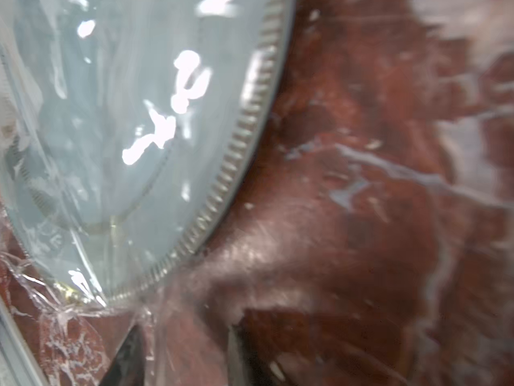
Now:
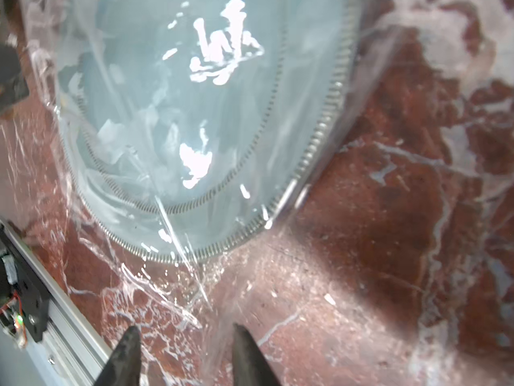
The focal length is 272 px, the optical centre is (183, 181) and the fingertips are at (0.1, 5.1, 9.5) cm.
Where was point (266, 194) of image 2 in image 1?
[189, 212]
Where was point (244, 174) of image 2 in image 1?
[163, 187]
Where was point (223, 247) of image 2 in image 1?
[148, 283]
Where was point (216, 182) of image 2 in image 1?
[133, 197]
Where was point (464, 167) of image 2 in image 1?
[478, 189]
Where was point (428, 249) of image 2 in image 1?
[416, 318]
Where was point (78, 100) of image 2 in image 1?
[4, 99]
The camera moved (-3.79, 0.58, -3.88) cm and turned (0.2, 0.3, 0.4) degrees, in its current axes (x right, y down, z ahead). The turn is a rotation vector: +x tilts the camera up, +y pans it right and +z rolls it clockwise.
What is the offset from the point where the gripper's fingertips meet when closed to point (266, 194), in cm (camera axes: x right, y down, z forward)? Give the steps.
Same point in image 1: (189, 212)
Lens distortion: small
With the camera's turn undone = (189, 212) rotated by (-0.2, -0.3, -0.4) degrees = (188, 213)
Parallax in x = 188 − 266 = -78 px
Pixels from centre = 188 − 183 = 5 px
Depth = (focal length × move right − pixels from centre × move ahead) / parallax = (272 × (-3.79) − 5 × (-3.88)) / (-78) = (-1030.88 − (-19.4)) / (-78) = -1011.48 / (-78) = 13.0 cm
Right of the camera = (x − centre x) × depth / focal length = (266 − 183) × 13.0 / 272 = 4.0 cm
Down from the camera = (y − centre y) × depth / focal length = (194 − 181) × 13.0 / 272 = 0.6 cm
Offset = (right, down, depth) − fingertips = (4.0, 0.6, 13.0) − (0.1, 5.1, 9.5) = (3.9, -4.5, 3.5) cm
Would closing now pinch that exact spot? no
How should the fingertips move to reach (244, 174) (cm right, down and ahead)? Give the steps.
Same point in image 1: (163, 187)
Lens distortion: small
With the camera's turn undone = (163, 187) rotated by (-0.2, -0.3, -0.4) degrees = (162, 188)
Parallax in x = 162 − 244 = -82 px
Pixels from centre = 162 − 183 = -21 px
Depth = (focal length × move right − pixels from centre × move ahead) / parallax = (272 × (-3.79) − (-21) × (-3.88)) / (-82) = (-1030.88 − 81.48) / (-82) = -1112.36 / (-82) = 13.6 cm
Right of the camera = (x − centre x) × depth / focal length = (244 − 183) × 13.6 / 272 = 3.1 cm
Down from the camera = (y − centre y) × depth / focal length = (174 − 181) × 13.6 / 272 = -0.4 cm
Offset = (right, down, depth) − fingertips = (3.1, -0.4, 13.6) − (0.1, 5.1, 9.5) = (3.0, -5.5, 4.1) cm
Would closing now pinch that exact spot? no
